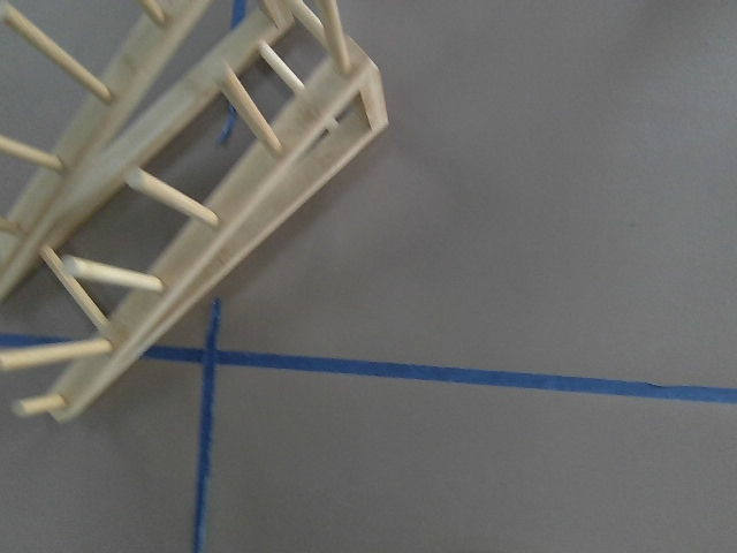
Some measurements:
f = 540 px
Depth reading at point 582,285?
0.360 meters
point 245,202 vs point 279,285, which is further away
point 279,285
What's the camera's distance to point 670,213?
0.360 meters
